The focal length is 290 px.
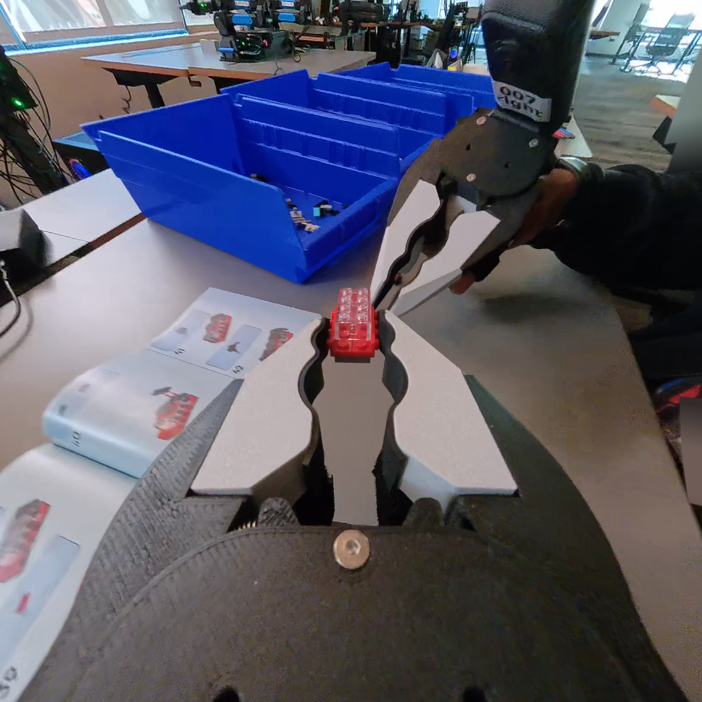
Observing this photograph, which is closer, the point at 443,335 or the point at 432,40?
the point at 443,335

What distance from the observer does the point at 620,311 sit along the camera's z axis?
326 millimetres

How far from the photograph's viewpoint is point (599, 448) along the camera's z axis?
213 mm

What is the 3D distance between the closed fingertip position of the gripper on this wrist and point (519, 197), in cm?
14.6

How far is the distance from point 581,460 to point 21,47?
3.322 meters

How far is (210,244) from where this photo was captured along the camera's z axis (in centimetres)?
35.5

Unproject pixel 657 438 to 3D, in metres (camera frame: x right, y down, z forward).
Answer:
(0.229, 0.066, 0.220)

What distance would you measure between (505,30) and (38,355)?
384mm

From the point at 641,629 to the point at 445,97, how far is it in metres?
0.624

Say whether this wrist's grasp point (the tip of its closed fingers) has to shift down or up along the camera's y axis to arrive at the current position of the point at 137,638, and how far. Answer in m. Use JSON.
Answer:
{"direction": "down", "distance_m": 0.056}

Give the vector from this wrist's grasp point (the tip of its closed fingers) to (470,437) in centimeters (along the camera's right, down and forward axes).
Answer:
(3.0, 3.8, -7.8)

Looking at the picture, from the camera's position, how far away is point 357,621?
0.043 metres

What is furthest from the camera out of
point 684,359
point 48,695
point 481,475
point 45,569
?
point 684,359

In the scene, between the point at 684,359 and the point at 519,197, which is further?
the point at 684,359

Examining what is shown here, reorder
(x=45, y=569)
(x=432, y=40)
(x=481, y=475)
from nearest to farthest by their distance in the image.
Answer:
(x=481, y=475) → (x=45, y=569) → (x=432, y=40)

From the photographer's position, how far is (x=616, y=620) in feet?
0.150

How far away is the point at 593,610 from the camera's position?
47 millimetres

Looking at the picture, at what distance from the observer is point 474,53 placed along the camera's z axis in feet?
14.246

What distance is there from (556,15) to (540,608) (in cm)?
19.9

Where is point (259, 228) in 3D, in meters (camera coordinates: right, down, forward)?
(-0.088, -0.117, 0.282)

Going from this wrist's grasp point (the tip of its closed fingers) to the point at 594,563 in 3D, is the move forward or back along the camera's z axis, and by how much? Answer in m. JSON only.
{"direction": "back", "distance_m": 0.100}

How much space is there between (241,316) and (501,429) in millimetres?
261

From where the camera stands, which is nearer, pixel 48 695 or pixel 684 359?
pixel 48 695

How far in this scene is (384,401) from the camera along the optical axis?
0.233 metres

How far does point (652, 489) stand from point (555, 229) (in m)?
0.223

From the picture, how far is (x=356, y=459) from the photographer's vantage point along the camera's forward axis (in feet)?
0.666

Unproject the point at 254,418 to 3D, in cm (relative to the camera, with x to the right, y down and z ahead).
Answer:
(-2.6, 1.8, 8.0)
